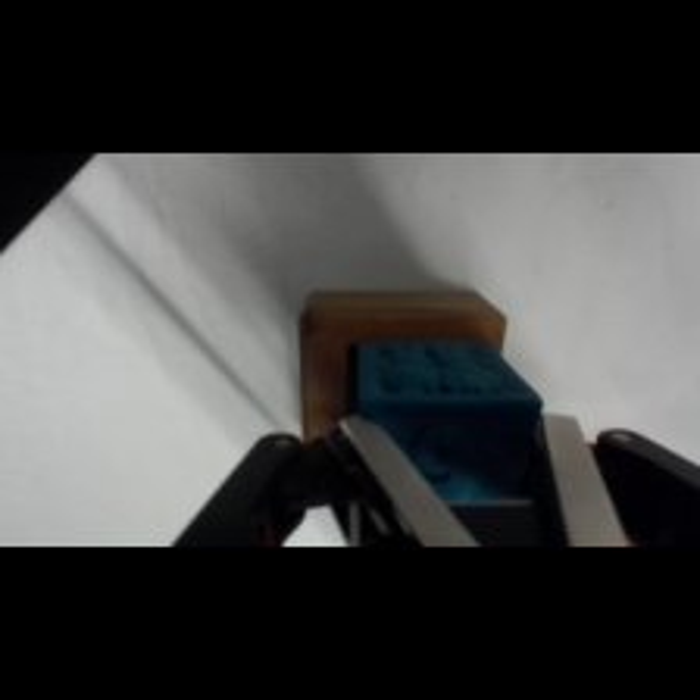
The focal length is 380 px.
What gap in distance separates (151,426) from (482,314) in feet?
0.638

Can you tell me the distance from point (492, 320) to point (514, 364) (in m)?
0.060

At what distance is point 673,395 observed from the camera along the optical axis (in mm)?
208

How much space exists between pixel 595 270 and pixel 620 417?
0.089 metres

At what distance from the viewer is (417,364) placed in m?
0.134

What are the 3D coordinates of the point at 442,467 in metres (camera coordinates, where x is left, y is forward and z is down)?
(-0.028, 0.117, 0.035)

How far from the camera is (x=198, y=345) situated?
0.669 ft

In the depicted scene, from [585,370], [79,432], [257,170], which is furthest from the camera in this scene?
[79,432]

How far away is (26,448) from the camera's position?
0.231 meters

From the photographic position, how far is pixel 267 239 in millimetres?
183

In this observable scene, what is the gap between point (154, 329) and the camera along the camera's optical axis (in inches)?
7.91

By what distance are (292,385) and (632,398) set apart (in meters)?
0.189

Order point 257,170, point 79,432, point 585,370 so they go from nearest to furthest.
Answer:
point 257,170, point 585,370, point 79,432

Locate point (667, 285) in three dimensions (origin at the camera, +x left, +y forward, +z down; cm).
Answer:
(-15.5, 18.6, -3.4)

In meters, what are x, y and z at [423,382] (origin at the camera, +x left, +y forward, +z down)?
(-0.023, 0.122, 0.009)

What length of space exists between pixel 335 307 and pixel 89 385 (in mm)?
156

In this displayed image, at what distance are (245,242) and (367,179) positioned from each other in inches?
2.55

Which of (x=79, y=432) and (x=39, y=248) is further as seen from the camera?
(x=79, y=432)

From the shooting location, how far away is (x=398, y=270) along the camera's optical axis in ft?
0.612

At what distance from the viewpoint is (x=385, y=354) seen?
0.144 meters

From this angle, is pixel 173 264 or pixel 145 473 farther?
pixel 145 473

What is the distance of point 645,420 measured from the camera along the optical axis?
21.4cm

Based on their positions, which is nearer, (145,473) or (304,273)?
(304,273)
